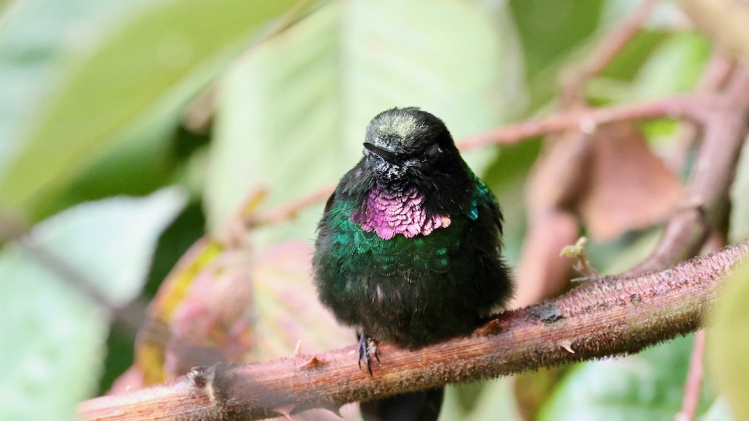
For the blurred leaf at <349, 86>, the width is 0.057 m.
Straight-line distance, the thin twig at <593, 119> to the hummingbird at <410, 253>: 0.051 m.
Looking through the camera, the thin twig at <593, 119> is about 0.293 m away.
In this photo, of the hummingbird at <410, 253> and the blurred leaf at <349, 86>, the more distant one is the blurred leaf.
